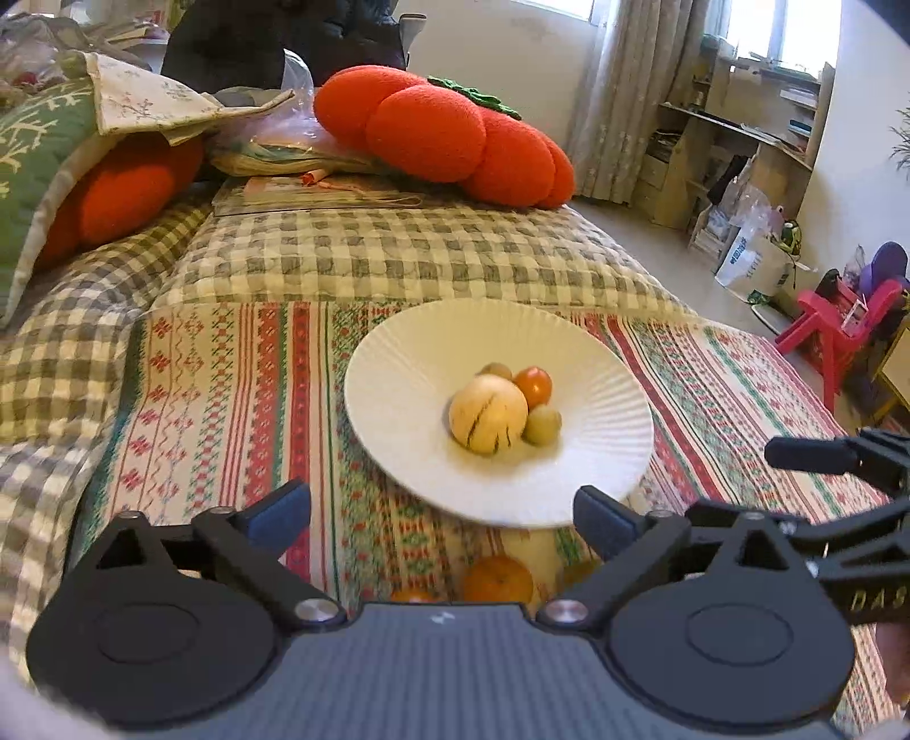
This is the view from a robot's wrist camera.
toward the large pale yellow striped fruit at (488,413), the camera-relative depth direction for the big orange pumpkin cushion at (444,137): closer
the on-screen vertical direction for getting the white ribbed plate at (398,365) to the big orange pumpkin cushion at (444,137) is up
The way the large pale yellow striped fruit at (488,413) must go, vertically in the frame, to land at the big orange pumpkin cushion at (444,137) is up.
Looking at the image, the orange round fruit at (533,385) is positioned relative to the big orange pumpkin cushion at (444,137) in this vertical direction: down.
